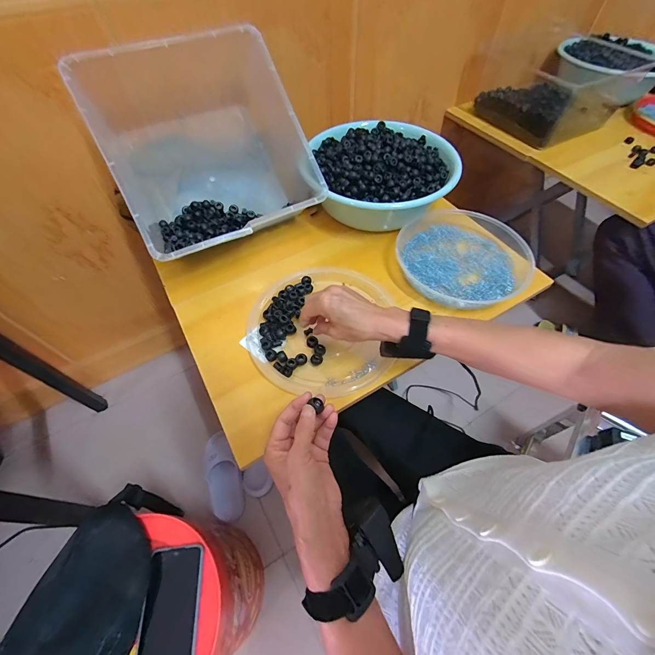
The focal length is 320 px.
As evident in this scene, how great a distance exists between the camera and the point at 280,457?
12.83 inches

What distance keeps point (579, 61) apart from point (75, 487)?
1759mm

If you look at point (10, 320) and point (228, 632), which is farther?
point (10, 320)

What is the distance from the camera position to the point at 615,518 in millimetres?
180

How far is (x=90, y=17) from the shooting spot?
1.532 feet

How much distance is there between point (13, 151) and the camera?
0.527 m

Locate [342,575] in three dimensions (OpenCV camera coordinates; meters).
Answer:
(0.013, 0.212, 0.273)

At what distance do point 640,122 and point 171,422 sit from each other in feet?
5.110

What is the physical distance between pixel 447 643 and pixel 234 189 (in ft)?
2.364

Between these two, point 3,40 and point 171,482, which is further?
point 171,482

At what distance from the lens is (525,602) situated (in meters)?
0.176

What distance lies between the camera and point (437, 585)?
243 millimetres

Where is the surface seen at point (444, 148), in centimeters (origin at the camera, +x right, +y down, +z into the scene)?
(23.0, -34.9, 62.6)

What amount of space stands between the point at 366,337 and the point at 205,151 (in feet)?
1.728

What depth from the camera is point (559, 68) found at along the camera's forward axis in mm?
875

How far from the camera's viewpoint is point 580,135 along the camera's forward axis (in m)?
0.796

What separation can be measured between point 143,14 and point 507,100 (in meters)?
0.808

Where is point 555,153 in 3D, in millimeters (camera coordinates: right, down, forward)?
(541, -414, 760)

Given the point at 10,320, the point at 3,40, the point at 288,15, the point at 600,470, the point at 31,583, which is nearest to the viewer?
the point at 600,470

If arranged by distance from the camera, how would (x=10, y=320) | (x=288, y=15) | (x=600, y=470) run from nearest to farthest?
(x=600, y=470)
(x=288, y=15)
(x=10, y=320)

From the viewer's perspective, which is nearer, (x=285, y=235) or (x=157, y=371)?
(x=285, y=235)

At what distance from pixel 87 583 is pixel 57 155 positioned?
2.216ft

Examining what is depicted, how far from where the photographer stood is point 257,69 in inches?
20.12
